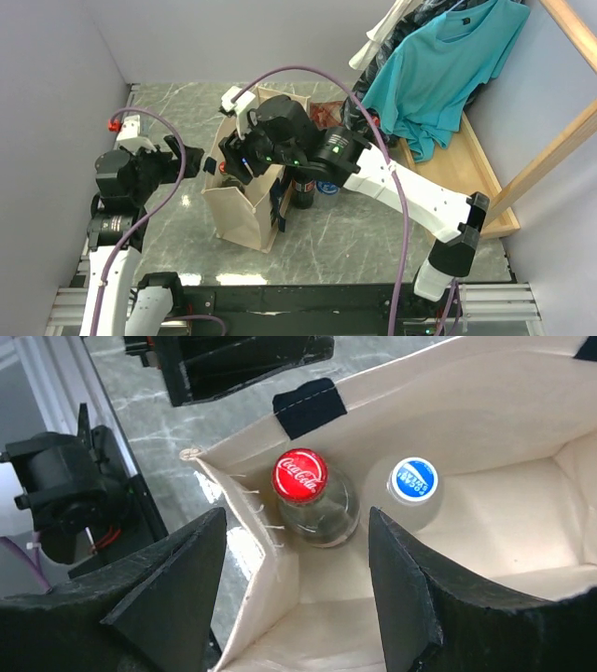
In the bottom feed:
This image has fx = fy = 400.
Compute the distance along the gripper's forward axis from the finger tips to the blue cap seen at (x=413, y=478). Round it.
3 in forward.
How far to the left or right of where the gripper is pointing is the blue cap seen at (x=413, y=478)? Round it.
Just about 3 in right.
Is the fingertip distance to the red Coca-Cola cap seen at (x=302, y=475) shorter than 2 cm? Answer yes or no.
No.
